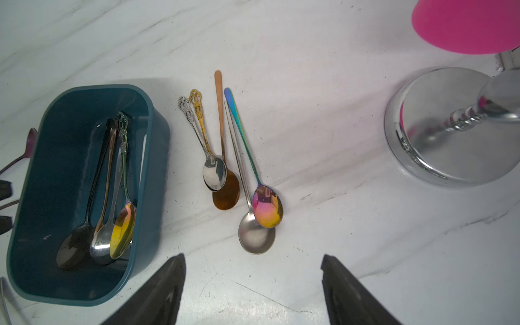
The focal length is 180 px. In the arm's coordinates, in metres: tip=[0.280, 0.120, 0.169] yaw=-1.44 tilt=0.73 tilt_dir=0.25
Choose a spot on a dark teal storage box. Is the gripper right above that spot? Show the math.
Dark teal storage box: at (71, 131)
Going straight down, the gripper lands at: (265, 235)
Gap right in the image ≈ -0.291 m
Gap up in the image ≈ 0.134 m
Image right, in the arm's axes = (cos(yaw), sin(yaw)) = (cos(-1.44), sin(-1.44)) = (0.130, -0.991)
Image up, in the arm's axes = (-sin(yaw), cos(yaw)) = (0.991, 0.130)
Move = gap right × image right + gap up × image up = -0.291 × (0.130, -0.991) + 0.134 × (0.991, 0.130) = (0.095, 0.306) m
New position = tip + move = (0.280, 0.120) + (0.095, 0.306) = (0.375, 0.426) m
Distance to move = √(0.095² + 0.306²) = 0.320 m
Lined up (within 0.02 m)? 0.320 ≥ 0.02, so no
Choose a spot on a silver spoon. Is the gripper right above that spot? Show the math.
Silver spoon: at (214, 169)
Going straight down, the gripper lands at: (265, 235)
Gap right in the image ≈ -0.070 m
Gap up in the image ≈ 0.080 m
Image right, in the arm's axes = (cos(yaw), sin(yaw)) = (cos(-1.44), sin(-1.44)) = (0.130, -0.991)
Image up, in the arm's axes = (-sin(yaw), cos(yaw)) = (0.991, 0.130)
Move = gap right × image right + gap up × image up = -0.070 × (0.130, -0.991) + 0.080 × (0.991, 0.130) = (0.070, 0.080) m
New position = tip + move = (0.280, 0.120) + (0.070, 0.080) = (0.350, 0.200) m
Distance to move = √(0.070² + 0.080²) = 0.106 m
Lined up (within 0.02 m)? 0.106 ≥ 0.02, so no
